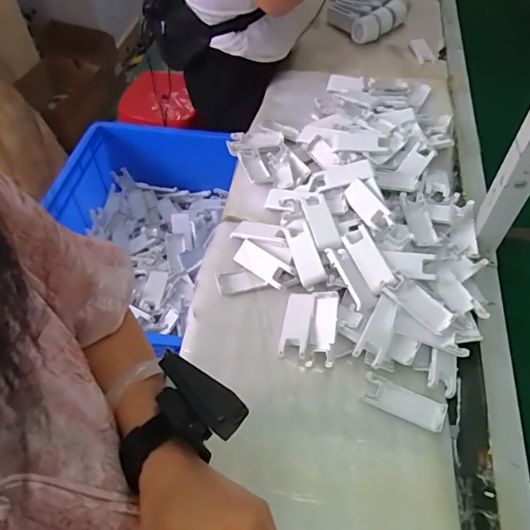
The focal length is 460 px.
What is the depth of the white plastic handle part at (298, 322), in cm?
64.5
